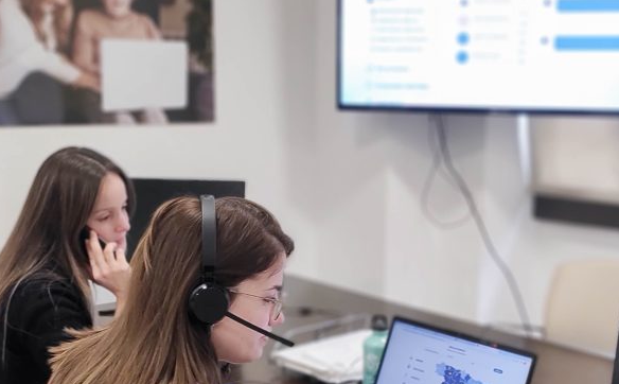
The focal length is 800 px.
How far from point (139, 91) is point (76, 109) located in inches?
10.0

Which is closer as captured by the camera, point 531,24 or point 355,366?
point 355,366

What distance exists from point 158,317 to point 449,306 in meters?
2.54

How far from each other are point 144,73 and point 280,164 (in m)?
0.76

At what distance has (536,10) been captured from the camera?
290 cm

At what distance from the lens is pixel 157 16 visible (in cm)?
302

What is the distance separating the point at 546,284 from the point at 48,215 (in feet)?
7.66

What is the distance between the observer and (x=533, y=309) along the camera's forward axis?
3.45 metres

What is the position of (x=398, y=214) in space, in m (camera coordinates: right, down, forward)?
(0.38, 0.10, 3.41)

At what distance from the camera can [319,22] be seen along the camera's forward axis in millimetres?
3550

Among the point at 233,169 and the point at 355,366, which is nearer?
the point at 355,366

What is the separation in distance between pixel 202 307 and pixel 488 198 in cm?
244

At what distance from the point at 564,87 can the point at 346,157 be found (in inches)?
39.2

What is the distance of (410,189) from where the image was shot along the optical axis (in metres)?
3.42

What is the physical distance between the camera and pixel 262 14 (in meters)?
3.36

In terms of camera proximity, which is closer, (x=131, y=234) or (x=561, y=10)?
(x=131, y=234)

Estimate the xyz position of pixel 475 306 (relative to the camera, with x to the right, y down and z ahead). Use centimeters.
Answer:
(71, 49, 339)

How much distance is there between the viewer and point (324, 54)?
11.7 ft

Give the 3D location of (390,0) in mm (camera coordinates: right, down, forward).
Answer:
(305, -715, 3079)

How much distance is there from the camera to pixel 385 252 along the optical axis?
3417mm

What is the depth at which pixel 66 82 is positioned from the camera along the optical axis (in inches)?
111

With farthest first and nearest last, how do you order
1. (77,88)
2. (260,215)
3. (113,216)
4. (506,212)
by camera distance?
(506,212) → (77,88) → (113,216) → (260,215)

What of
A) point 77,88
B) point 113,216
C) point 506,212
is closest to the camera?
point 113,216
